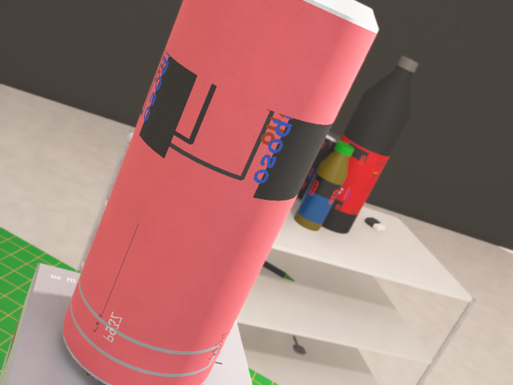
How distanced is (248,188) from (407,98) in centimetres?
86.6

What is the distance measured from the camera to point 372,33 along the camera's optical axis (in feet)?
0.523

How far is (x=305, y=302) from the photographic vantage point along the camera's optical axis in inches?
42.22

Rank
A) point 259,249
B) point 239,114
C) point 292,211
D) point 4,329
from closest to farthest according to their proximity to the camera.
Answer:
point 239,114 < point 259,249 < point 4,329 < point 292,211

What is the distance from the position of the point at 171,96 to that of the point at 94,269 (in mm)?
59

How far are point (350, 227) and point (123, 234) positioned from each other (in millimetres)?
915

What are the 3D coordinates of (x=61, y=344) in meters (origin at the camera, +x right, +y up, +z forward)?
(-0.064, -0.050, 0.197)

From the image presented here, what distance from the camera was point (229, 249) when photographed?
169 mm

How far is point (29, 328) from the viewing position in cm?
19.7

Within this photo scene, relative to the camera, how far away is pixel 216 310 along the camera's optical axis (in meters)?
0.179

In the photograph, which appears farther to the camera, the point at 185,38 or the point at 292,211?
the point at 292,211

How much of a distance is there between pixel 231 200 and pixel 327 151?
92.2 cm

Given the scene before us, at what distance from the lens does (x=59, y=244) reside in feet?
6.466

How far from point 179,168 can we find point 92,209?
220.3 cm

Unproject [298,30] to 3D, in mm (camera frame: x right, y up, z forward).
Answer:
(10, 39, 146)

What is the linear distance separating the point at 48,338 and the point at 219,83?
105 mm

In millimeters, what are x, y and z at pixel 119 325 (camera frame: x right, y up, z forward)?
(-40, -39, 177)

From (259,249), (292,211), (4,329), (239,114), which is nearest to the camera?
(239,114)

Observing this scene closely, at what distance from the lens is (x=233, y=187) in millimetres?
160

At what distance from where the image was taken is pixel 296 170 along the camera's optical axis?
0.168 meters

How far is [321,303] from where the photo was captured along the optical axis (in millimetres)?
1096

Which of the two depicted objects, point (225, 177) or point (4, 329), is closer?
point (225, 177)

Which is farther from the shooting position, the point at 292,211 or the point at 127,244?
the point at 292,211
